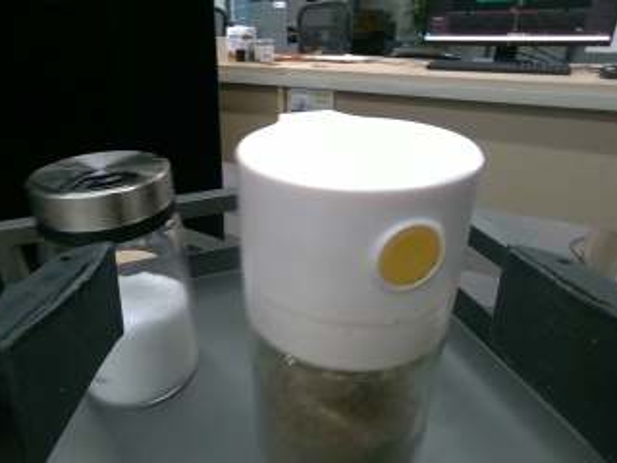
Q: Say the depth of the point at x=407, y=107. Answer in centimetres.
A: Around 141.9 centimetres.
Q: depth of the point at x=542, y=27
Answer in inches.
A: Around 64.5 inches.
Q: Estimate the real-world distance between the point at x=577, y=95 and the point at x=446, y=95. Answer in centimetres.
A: Around 33.8 centimetres.
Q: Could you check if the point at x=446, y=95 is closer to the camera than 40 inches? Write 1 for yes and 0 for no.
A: 0
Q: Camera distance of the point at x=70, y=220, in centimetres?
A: Around 17.6 centimetres.
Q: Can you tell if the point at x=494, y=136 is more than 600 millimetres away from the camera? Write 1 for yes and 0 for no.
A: 1
